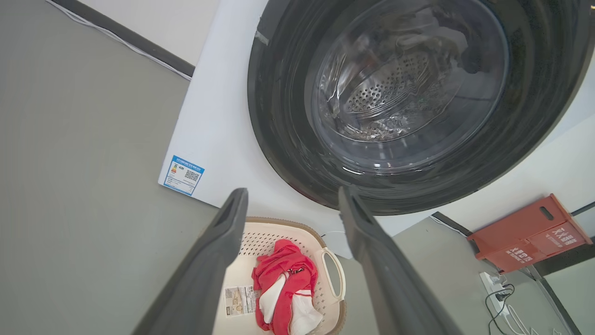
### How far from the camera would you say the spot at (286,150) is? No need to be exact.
39 centimetres

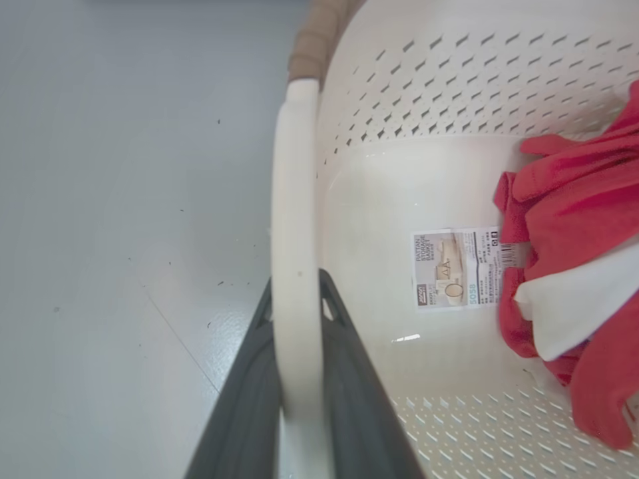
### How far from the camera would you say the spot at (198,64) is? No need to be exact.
22 centimetres

